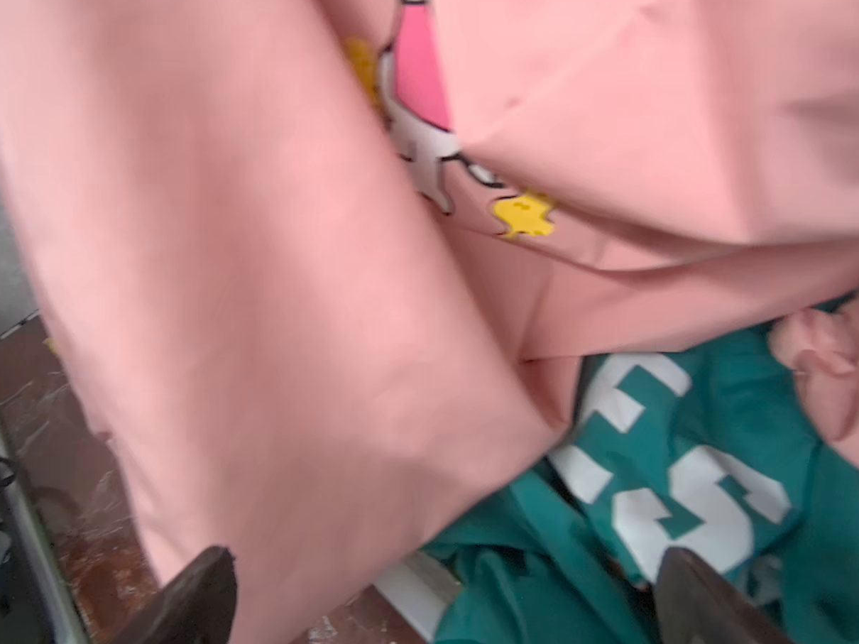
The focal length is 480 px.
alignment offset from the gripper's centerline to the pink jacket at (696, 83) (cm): right: 5, then up: 8
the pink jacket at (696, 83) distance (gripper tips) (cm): 10
